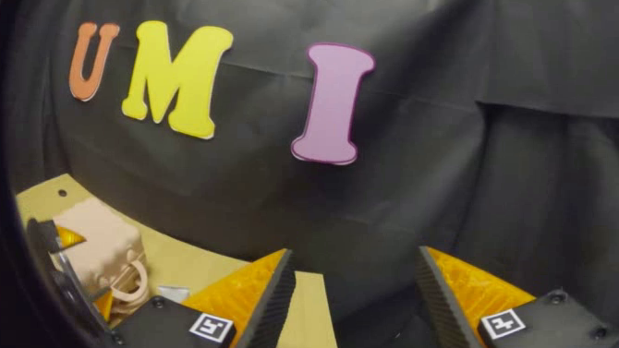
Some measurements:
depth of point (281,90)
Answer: 28.3 inches
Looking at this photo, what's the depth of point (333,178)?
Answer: 30.6 inches
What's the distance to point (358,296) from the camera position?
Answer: 34.8 inches
